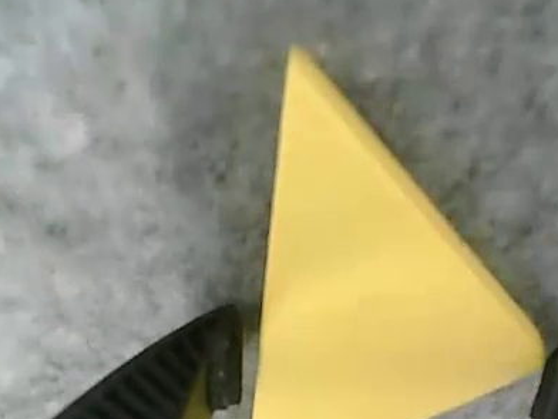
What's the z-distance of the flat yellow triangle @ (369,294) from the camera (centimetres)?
10.6 centimetres
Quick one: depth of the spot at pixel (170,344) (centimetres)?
10.7 centimetres
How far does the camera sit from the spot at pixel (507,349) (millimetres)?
111 millimetres
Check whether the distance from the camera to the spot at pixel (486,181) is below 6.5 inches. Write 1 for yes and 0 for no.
1
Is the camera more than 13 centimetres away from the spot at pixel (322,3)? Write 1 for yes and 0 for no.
0
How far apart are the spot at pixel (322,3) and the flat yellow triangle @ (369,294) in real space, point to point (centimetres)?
4.7 centimetres
